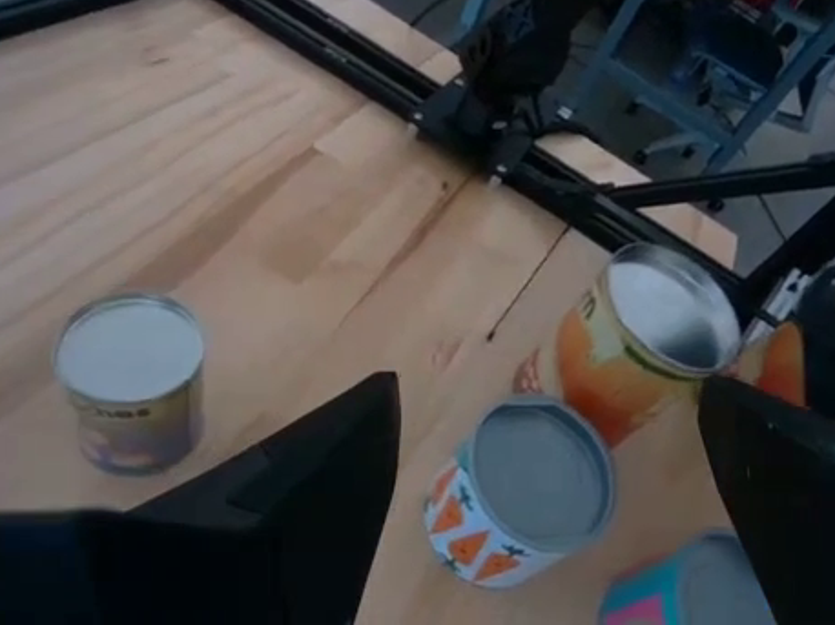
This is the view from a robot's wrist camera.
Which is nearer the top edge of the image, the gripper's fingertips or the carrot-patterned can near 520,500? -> the gripper's fingertips
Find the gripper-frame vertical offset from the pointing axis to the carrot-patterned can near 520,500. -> down by 0.096 metres
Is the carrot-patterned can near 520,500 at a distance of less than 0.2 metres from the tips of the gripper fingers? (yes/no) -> yes
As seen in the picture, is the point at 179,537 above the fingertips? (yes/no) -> no
